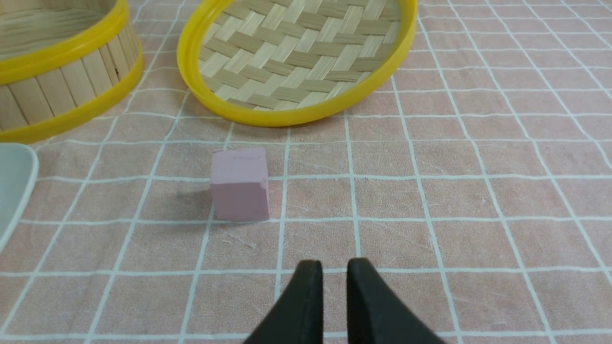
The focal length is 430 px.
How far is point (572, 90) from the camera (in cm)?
39.8
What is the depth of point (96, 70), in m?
0.359
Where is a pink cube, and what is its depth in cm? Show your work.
Location: (239, 168)
Edge pixels: (237, 149), (241, 221)
Apparent span = √((241 − 237)² + (221 − 149)²) = 72 px
Actual span ≈ 4.7 cm
Distance = focal length × actual span ÷ apparent span = 430 × 4.7 ÷ 72 = 28.1 cm
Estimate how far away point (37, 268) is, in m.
0.259
